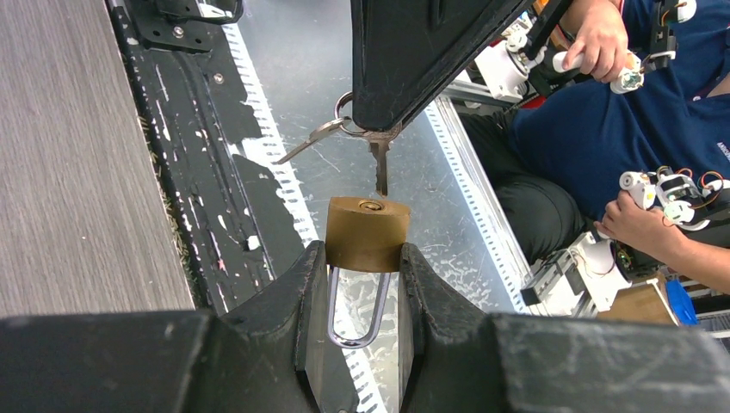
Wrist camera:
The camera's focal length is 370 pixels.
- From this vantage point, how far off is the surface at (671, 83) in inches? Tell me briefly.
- The surface at (671, 83) sits 29.7 inches from the camera.
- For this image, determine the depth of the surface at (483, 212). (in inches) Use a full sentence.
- Looking through the camera, the surface at (483, 212) is about 26.1 inches away.
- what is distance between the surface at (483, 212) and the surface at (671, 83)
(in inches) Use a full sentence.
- The estimated distance from the surface at (671, 83) to the surface at (483, 212) is 19.8 inches.
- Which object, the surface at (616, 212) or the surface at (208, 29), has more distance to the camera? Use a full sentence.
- Of the pair the surface at (616, 212) and the surface at (208, 29), the one farther out is the surface at (616, 212).
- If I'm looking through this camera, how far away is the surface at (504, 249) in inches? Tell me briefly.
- The surface at (504, 249) is at a depth of 26.2 inches.
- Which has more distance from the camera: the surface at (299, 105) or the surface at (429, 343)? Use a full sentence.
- Depth comparison of the surface at (429, 343) and the surface at (299, 105): the farther is the surface at (299, 105).
